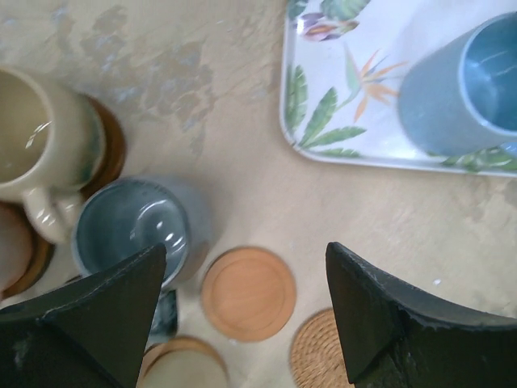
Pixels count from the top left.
Prompt: would 3.8 centimetres of forward travel leave the gripper short of the plain wooden coaster near (x=248, y=293)
Response: yes

Prompt: Which way is the light blue cup near (x=458, y=94) from the fingertips, left or right, and how far?
Response: right by 15.5 centimetres

Prompt: What's the range from the camera to the rattan coaster near (x=317, y=356)?
Response: approx. 30.1 centimetres

Prompt: How far should the hand move laterally to line up with the rattan coaster near (x=317, y=356)?
Response: right by 6.1 centimetres

Prompt: Along the direction of approach, how far does the light blue cup near (x=458, y=94) lie ahead of the tips?
Response: approx. 12.9 centimetres

